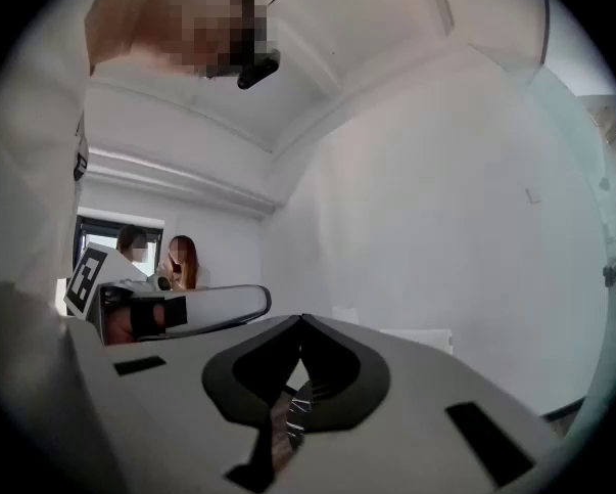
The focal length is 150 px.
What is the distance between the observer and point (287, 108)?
1.686m

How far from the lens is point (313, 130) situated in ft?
5.206

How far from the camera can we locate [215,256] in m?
1.386

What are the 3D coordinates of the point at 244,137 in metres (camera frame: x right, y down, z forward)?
(-0.924, -1.595, 1.865)

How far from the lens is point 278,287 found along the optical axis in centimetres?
155.8

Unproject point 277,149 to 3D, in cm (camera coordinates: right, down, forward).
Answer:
(-45.4, -144.4, 203.8)

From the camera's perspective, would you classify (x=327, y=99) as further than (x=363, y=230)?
Yes

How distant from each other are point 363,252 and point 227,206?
1337 mm

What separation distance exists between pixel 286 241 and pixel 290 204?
396 millimetres

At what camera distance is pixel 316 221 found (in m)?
1.314

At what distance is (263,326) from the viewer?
0.301 ft

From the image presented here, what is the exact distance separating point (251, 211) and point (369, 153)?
4.210 feet

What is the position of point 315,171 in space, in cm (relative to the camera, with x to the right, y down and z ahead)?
(7.0, -71.9, 137.4)

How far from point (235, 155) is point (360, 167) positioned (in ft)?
5.256

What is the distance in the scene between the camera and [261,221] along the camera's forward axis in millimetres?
1905

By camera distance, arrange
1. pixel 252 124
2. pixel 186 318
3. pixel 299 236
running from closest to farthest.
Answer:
pixel 186 318, pixel 299 236, pixel 252 124

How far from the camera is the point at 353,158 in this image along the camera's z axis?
1106 millimetres

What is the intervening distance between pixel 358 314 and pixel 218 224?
152.6 centimetres

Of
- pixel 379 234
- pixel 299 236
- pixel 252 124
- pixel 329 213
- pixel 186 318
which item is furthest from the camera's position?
pixel 252 124

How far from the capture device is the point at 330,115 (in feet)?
4.749

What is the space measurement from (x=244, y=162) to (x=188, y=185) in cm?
99.7

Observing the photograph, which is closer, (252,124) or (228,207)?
(228,207)

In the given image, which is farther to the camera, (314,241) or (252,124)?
(252,124)
